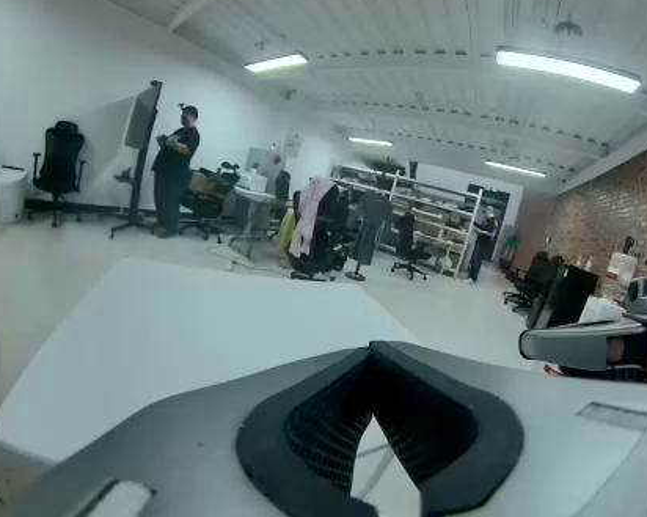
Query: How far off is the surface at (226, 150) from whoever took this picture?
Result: 3577 mm
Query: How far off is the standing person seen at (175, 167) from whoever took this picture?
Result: 2465 mm
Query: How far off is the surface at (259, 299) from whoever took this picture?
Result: 643 mm
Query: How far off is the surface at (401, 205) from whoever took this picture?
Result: 4584 mm
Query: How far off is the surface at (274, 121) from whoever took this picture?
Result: 3962 mm
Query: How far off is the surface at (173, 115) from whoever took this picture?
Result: 2754 mm
